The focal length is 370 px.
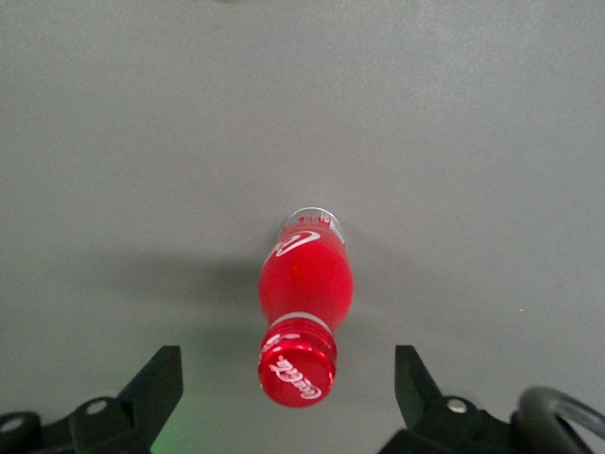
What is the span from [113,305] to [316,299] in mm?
251

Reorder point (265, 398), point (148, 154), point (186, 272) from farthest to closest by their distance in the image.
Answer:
point (265, 398)
point (186, 272)
point (148, 154)

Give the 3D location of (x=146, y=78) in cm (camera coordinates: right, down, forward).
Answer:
(-12.5, -11.6, 28.1)

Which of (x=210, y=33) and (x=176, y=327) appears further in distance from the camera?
(x=176, y=327)

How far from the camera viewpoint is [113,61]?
279 millimetres

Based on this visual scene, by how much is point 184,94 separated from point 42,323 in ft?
0.810

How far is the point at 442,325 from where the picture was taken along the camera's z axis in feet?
1.072

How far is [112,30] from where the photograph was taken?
10.76 inches

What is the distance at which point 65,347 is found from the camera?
33.6cm

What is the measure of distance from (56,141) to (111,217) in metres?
0.073

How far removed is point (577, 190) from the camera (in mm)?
298

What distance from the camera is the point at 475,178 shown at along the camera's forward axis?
0.974 ft

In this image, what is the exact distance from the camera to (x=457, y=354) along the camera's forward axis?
0.333 metres

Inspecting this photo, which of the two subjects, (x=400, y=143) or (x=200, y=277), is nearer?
(x=400, y=143)

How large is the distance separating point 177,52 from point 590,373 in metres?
0.458

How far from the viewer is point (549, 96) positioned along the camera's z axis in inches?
11.07

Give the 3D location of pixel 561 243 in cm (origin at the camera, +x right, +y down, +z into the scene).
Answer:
(21.8, 1.4, 30.9)
